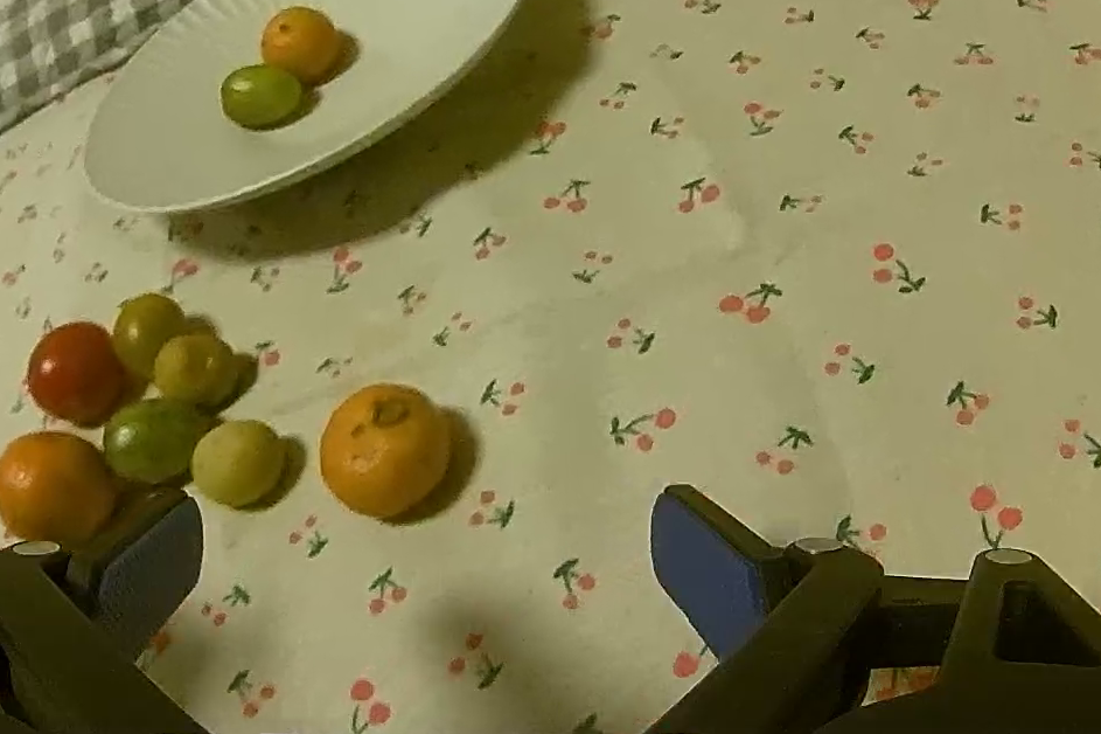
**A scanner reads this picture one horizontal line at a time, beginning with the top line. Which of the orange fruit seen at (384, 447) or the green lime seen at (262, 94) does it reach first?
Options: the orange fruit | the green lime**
the green lime

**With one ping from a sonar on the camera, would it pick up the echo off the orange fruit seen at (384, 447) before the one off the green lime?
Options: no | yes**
yes

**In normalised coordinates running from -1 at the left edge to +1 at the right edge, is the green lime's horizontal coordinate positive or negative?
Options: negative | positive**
negative

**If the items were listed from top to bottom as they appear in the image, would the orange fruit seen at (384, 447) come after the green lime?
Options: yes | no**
yes

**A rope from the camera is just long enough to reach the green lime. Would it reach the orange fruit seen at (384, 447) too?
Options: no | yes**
yes

